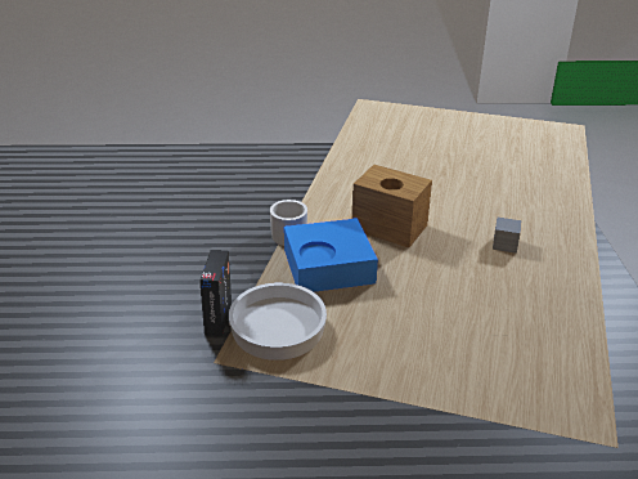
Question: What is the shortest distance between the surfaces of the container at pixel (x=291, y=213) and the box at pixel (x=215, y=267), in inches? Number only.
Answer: 4.9

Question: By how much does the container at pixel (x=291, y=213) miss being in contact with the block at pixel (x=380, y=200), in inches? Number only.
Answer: 2.3

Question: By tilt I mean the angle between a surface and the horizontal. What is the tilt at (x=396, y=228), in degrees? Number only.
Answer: 90

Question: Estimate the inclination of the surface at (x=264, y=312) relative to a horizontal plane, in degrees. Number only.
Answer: 0

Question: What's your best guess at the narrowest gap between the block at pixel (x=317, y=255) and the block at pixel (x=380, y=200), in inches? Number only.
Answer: 0.8

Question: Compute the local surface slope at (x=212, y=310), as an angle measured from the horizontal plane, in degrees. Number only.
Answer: 90

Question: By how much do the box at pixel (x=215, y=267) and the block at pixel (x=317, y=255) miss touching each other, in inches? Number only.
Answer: 3.1

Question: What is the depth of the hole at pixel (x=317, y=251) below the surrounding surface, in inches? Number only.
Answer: 0.2

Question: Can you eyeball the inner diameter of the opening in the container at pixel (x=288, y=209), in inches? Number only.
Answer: 1.6

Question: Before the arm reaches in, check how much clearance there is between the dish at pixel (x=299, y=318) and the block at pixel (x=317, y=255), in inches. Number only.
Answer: 0.4

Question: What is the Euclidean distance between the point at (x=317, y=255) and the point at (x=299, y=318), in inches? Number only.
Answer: 3.5

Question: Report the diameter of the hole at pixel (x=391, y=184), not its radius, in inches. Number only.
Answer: 1.2

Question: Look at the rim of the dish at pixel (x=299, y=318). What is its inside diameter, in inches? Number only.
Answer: 3.8

